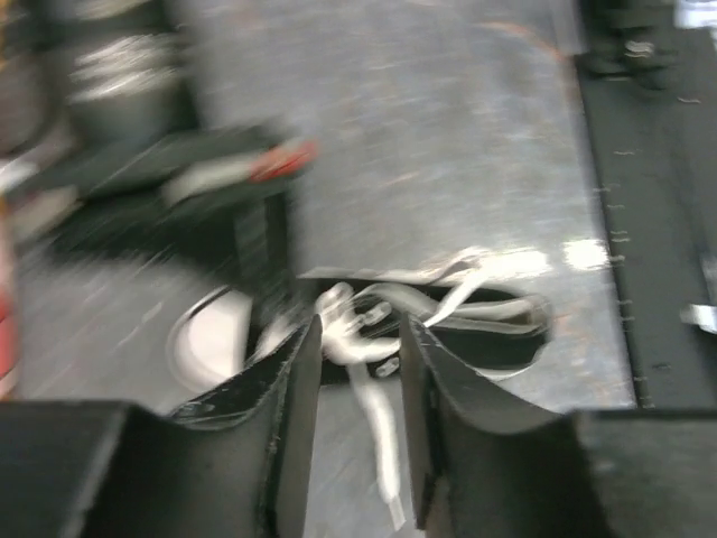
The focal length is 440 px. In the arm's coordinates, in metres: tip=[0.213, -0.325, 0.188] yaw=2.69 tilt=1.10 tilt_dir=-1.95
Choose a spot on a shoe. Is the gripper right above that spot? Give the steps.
Shoe: at (493, 324)
Going straight down, the gripper lands at: (399, 348)
Offset right in the image ≈ 0.061 m
Offset up in the image ≈ 0.010 m
Image right, in the arm's axes = (cos(yaw), sin(yaw)) = (cos(2.69), sin(2.69)) = (-0.900, 0.436)
Image up, in the arm's axes = (-sin(yaw), cos(yaw)) = (-0.436, -0.900)
Move = offset right × image right + offset up × image up = 0.061 × (-0.900, 0.436) + 0.010 × (-0.436, -0.900) = (-0.059, 0.018) m
New position = tip + move = (0.213, -0.325) + (-0.059, 0.018) = (0.154, -0.307) m
Length of the move = √((-0.059)² + 0.018²) = 0.062 m
Lined up (within 0.02 m)? 0.062 ≥ 0.02, so no
